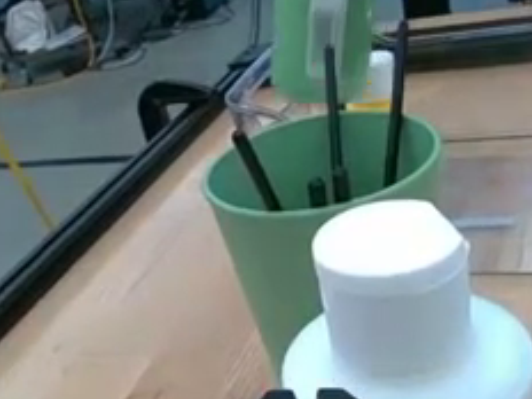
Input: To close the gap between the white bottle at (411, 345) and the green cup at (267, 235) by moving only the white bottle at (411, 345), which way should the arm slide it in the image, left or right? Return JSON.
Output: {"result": "left"}
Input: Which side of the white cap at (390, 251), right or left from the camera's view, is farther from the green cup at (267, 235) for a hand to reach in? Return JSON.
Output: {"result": "right"}
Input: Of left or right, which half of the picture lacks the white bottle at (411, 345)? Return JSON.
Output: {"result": "left"}
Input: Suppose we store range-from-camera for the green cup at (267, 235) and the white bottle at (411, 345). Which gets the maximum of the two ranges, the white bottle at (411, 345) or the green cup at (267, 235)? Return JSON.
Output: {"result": "the green cup"}
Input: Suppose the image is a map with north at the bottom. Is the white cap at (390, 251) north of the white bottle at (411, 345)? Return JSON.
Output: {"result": "no"}
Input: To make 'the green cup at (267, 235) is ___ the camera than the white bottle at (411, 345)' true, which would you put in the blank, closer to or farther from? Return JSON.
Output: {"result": "farther from"}
